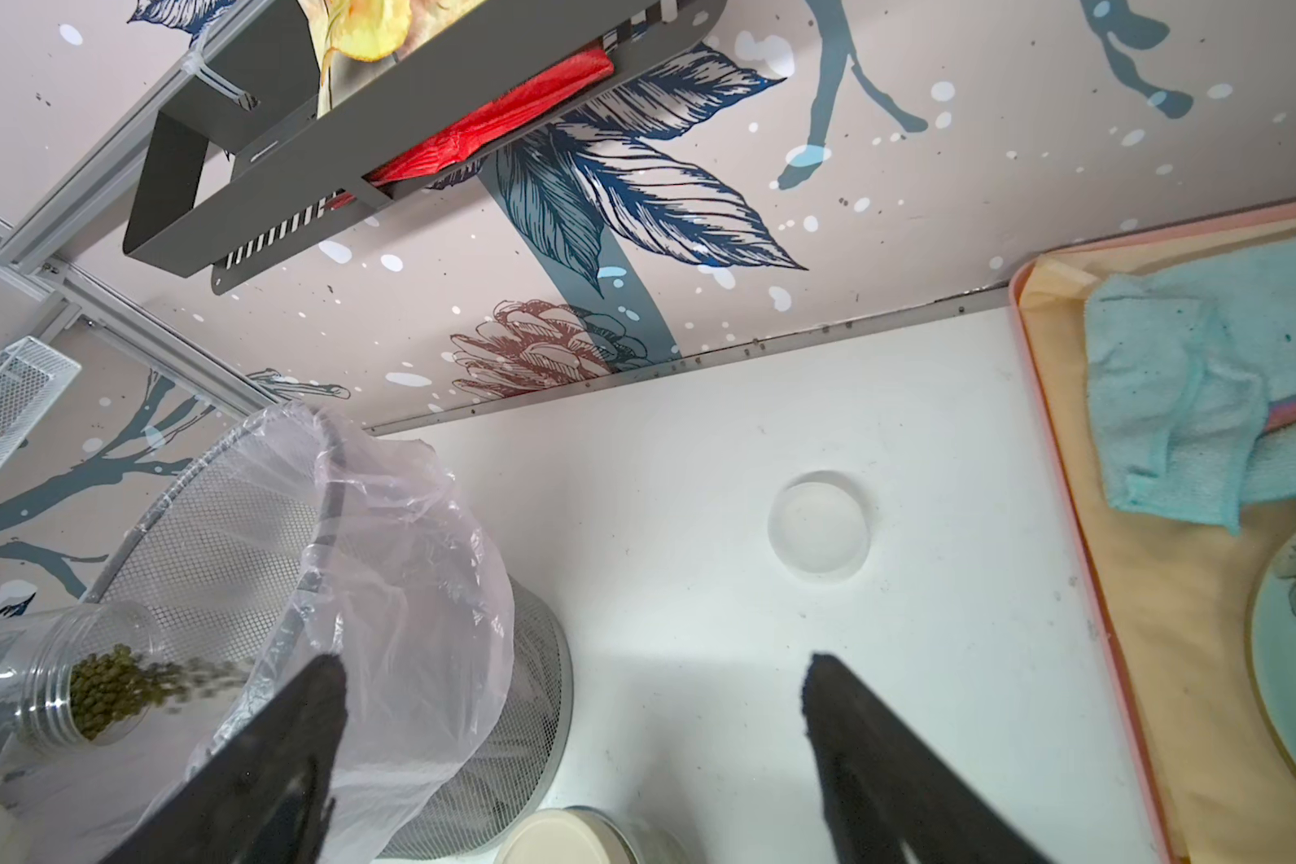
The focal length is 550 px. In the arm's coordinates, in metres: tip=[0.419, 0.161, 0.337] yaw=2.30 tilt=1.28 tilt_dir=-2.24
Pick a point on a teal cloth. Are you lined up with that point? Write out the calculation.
Teal cloth: pixel (1171, 404)
Where the gripper would land if lowered vertically: (863, 859)
Gap right in the picture ≈ 0.238 m
Gap up in the picture ≈ 0.183 m
Picture right, in the arm's axes = (cos(yaw), sin(yaw)) = (cos(2.30), sin(2.30)) = (-0.666, 0.746)
Picture up, in the arm's axes = (-sin(yaw), cos(yaw)) = (-0.746, -0.666)
Move = gap right · picture right + gap up · picture up = 0.238 · (-0.666, 0.746) + 0.183 · (-0.746, -0.666) = (-0.295, 0.056) m
Goal = tip + move = (0.419, 0.161) + (-0.295, 0.056) = (0.124, 0.217) m
Length of the move = √((-0.295)² + 0.056²) = 0.300 m
Lined up (within 0.02 m)? 0.300 ≥ 0.02, so no
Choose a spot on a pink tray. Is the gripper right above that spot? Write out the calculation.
Pink tray: pixel (1054, 480)
Where the gripper would land if lowered vertically: (863, 859)
Gap right in the picture ≈ 0.173 m
Gap up in the picture ≈ 0.168 m
Picture right, in the arm's axes = (cos(yaw), sin(yaw)) = (cos(2.30), sin(2.30)) = (-0.666, 0.746)
Picture up, in the arm's axes = (-sin(yaw), cos(yaw)) = (-0.746, -0.666)
Move = gap right · picture right + gap up · picture up = 0.173 · (-0.666, 0.746) + 0.168 · (-0.746, -0.666) = (-0.241, 0.017) m
Goal = tip + move = (0.419, 0.161) + (-0.241, 0.017) = (0.178, 0.178) m
Length of the move = √((-0.241)² + 0.017²) = 0.242 m
Lined up (within 0.02 m)? 0.242 ≥ 0.02, so no
